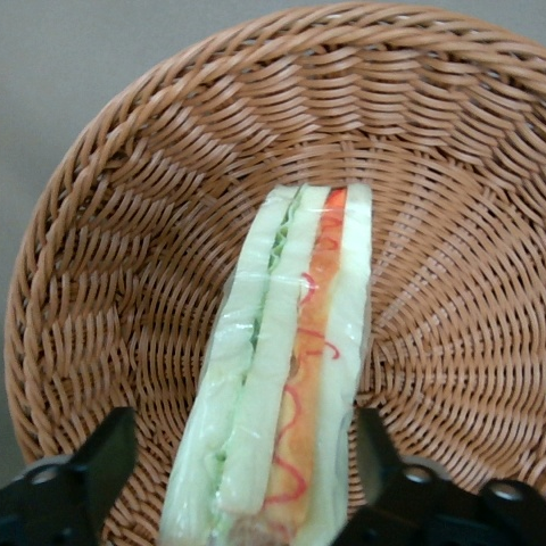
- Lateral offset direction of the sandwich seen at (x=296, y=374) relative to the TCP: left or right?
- right
